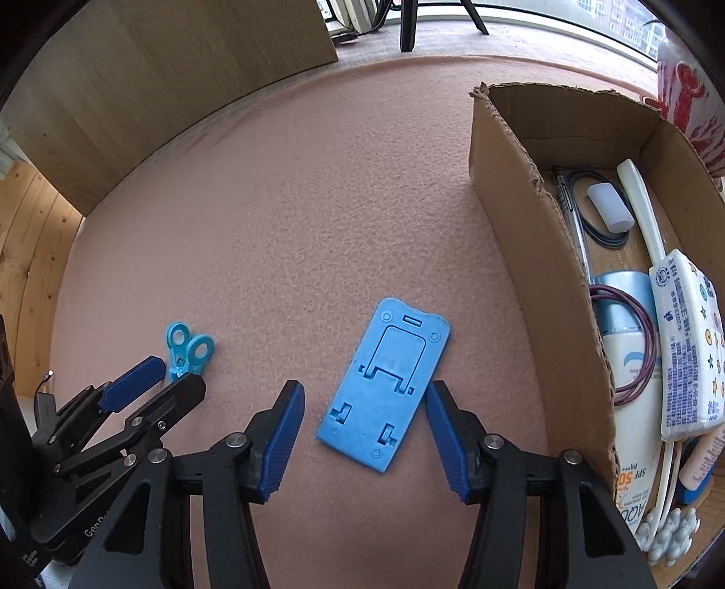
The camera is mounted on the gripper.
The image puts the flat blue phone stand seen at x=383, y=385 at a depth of 12.2 cm.
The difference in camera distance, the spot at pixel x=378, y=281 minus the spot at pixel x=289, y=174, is -3.5 cm.
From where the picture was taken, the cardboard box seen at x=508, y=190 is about 9.5 cm away.
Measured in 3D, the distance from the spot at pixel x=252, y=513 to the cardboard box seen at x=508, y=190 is 20.9 cm.
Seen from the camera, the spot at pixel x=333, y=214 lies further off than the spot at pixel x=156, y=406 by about 6.1 cm.
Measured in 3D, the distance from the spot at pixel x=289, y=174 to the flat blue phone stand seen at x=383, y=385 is 15.4 cm.
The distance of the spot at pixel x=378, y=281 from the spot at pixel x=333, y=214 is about 5.2 cm.
